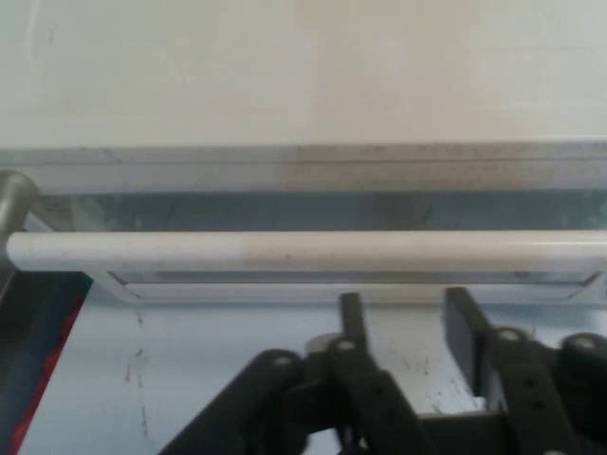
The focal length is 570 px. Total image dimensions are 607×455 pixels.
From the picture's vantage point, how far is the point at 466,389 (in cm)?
52.4

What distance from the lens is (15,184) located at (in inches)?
11.90

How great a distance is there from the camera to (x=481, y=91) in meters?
0.284

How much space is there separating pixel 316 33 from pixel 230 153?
7.9cm

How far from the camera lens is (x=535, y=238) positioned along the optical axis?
0.905 feet

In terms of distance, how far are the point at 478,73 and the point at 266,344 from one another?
0.345 metres

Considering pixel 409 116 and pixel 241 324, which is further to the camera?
pixel 241 324

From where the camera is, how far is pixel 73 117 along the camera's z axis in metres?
0.292

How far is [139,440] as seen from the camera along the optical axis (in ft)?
1.698

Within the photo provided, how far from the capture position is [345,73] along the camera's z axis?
0.292m

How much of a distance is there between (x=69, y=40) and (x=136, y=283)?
247 millimetres

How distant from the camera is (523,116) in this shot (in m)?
0.278

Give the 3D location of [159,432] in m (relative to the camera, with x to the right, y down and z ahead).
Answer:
(-0.129, 0.185, 0.519)

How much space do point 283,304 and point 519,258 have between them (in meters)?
0.320

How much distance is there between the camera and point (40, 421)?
0.530 m

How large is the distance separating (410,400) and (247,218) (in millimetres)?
231

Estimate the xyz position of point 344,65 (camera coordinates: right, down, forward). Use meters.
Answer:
(0.021, -0.082, 0.294)

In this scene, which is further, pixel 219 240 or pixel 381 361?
pixel 381 361

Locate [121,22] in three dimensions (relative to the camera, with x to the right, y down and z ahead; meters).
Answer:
(-0.099, -0.111, 0.313)

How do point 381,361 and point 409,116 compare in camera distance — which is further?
point 381,361

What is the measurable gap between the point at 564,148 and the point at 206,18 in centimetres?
19.6
